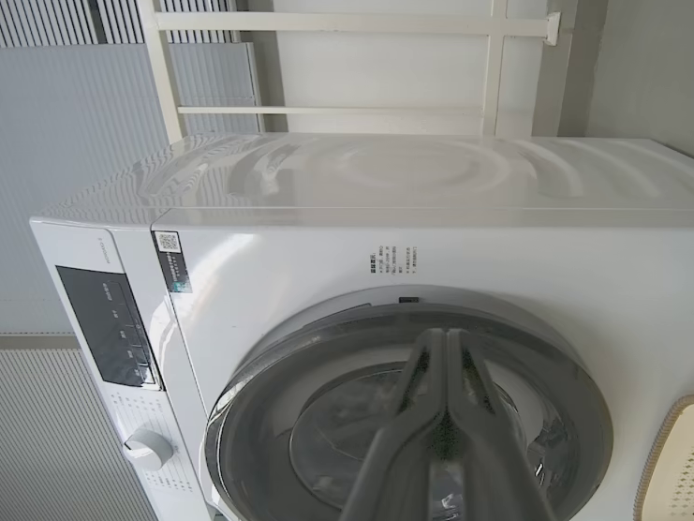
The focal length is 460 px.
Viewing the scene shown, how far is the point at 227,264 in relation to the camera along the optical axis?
1.380 feet

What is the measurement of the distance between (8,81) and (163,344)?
97.6cm

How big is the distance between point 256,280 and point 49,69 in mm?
961

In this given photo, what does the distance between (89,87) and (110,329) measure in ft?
2.72

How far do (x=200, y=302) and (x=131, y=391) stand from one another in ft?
0.47

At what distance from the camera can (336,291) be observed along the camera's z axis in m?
0.41

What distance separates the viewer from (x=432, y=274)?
0.40 meters

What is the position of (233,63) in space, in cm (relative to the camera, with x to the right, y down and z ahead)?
(-23.0, -41.1, 102.1)

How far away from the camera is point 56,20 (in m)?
1.04

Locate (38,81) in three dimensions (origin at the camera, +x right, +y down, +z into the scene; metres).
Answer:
(-0.653, -0.385, 1.104)

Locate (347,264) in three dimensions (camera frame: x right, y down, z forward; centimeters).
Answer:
(0.2, 0.4, 40.3)

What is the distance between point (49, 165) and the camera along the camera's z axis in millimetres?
1177

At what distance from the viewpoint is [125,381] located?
0.50 meters

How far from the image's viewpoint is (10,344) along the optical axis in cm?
141.3

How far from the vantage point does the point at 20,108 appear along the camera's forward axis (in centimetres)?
113.7

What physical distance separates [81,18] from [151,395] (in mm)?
896

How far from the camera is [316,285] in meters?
0.41
